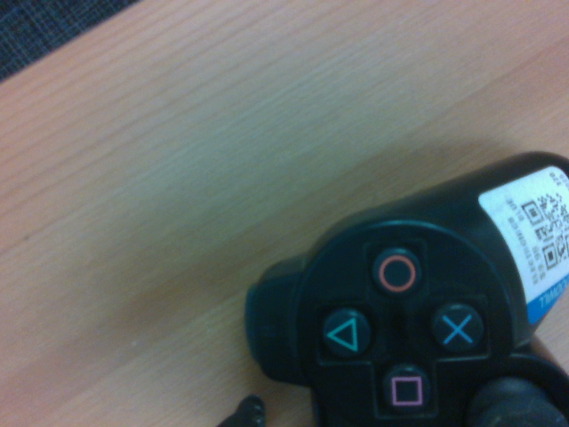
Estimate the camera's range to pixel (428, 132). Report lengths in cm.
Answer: 14.2 cm.
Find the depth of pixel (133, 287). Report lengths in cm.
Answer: 13.8 cm.
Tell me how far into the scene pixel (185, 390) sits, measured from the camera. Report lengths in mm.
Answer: 140 mm.
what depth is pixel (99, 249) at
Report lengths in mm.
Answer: 137 mm.
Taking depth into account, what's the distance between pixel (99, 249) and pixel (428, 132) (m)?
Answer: 0.090 m.
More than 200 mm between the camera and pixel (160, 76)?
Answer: No.
